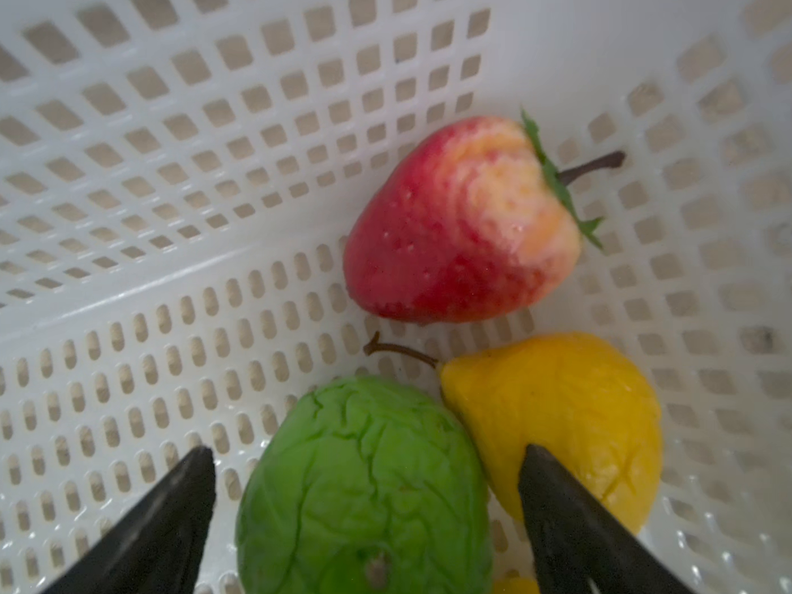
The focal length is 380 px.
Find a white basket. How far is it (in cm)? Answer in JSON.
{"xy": [125, 127], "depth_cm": 8.9}
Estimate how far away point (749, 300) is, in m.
0.09
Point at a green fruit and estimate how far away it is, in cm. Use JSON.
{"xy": [360, 492], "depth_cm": 8.8}
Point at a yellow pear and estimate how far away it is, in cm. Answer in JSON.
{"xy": [559, 410], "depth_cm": 9.8}
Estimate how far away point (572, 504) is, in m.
0.07
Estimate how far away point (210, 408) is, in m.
0.15
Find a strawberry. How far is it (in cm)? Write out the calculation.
Location: (459, 228)
Endpoints: (383, 186), (575, 264)
Apparent size = sqrt((575 - 383)^2 + (264 - 186)^2) = 207 px
True size ≈ 5.8 cm
Distance from the camera = focal length * true size / apparent size = 380 * 5.8 / 207 = 10.6 cm
